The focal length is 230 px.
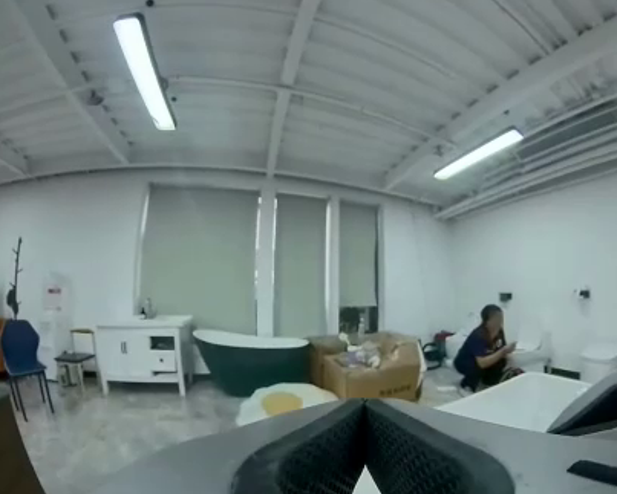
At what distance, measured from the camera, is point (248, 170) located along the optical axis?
3.126m

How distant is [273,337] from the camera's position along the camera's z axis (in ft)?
9.296

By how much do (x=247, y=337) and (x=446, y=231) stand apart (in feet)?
11.786

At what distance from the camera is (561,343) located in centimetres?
153.3

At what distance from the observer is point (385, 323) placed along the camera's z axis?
10.135 ft

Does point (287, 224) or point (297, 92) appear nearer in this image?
point (297, 92)

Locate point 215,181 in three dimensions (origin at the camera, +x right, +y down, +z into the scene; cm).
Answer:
(-122.4, -87.0, 302.8)

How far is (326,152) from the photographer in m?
2.812

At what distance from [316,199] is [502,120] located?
2.491 m

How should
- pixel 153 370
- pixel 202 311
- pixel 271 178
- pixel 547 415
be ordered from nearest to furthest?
1. pixel 547 415
2. pixel 153 370
3. pixel 202 311
4. pixel 271 178

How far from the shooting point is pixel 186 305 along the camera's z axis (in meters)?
2.700

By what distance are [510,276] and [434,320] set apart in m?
1.404

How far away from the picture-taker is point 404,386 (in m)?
1.614

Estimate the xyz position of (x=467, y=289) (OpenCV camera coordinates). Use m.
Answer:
(2.585, 0.641, 3.148)

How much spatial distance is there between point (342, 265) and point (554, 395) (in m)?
2.833

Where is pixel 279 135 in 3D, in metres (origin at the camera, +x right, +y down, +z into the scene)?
(-0.316, -1.132, 2.322)

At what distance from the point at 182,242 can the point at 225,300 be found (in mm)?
903

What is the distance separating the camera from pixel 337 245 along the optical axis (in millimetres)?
3240

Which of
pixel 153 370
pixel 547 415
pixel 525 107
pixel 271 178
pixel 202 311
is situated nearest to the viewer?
pixel 547 415

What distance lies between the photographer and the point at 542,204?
6.804 feet

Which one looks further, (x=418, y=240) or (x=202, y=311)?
(x=418, y=240)

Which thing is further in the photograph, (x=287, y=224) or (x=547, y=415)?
(x=287, y=224)

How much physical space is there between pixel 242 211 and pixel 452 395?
10.770 feet
